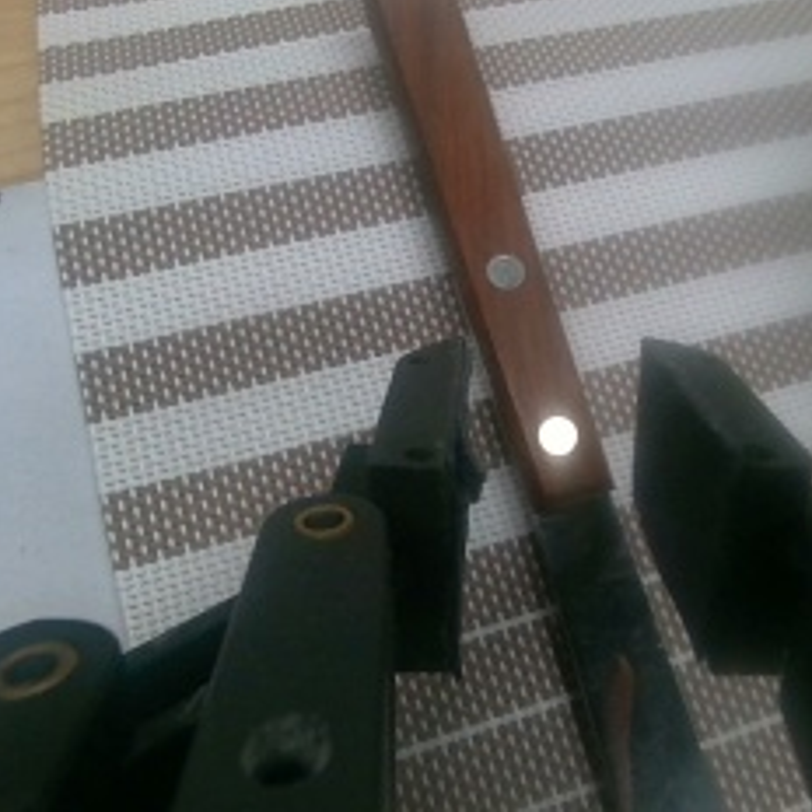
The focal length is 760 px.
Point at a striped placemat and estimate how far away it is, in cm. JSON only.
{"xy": [747, 110], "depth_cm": 14.9}
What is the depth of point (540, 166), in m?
0.140
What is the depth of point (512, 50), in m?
0.148
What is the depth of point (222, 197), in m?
0.130
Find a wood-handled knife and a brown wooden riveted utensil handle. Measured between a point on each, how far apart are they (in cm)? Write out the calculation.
Wood-handled knife: at (638, 729), depth ≈ 10.2 cm
Brown wooden riveted utensil handle: at (418, 19), depth ≈ 13.4 cm
Offset in the image plane ≈ 11.6 cm
Depth offset = 13.4 − 10.2 = 3.2 cm
Total distance = √(offset in the image plane² + depth offset²) = √(11.6² + 3.2²) = 12.0 cm
